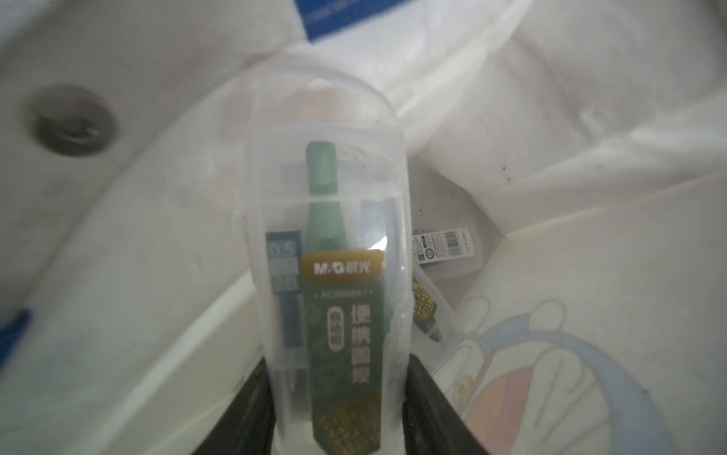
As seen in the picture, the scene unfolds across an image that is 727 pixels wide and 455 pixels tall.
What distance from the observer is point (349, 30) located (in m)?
0.067

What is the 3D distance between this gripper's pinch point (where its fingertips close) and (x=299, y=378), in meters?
0.029

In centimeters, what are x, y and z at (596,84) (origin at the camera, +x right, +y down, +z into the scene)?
(8.8, -4.6, 8.9)

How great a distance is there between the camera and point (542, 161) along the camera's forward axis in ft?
0.432

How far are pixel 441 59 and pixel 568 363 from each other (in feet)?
0.430

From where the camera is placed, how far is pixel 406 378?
0.078 metres

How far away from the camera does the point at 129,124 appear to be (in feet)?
0.201

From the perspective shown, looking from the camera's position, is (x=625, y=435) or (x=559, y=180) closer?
(x=625, y=435)

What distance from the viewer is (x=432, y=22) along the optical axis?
0.263 ft

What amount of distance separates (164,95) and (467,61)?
0.118 metres

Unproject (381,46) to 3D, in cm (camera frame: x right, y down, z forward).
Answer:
(1.1, -5.1, 7.7)

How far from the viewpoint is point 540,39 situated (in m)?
0.094

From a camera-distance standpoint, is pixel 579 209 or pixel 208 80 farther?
pixel 579 209

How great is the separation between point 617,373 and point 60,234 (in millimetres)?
181

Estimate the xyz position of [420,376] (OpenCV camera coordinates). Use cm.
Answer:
(2.3, 4.3, 7.7)

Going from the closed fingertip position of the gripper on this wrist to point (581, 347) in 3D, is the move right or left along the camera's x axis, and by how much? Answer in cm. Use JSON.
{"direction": "right", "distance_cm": 10.0}

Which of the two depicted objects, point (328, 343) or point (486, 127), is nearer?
point (328, 343)

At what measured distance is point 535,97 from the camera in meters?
0.111

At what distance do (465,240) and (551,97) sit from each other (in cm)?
16.0

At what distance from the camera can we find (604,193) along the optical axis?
5.06 inches

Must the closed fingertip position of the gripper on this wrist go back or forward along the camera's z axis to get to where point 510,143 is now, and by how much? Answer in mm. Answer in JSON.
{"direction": "forward", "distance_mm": 45}

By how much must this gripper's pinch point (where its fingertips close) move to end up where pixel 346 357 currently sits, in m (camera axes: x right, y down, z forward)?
(0.000, -0.017, -0.028)

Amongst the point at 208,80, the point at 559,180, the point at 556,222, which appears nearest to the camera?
the point at 208,80

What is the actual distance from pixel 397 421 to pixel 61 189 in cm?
10.9

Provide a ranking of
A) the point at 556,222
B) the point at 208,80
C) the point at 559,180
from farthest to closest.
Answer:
the point at 556,222
the point at 559,180
the point at 208,80

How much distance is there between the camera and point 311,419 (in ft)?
0.238
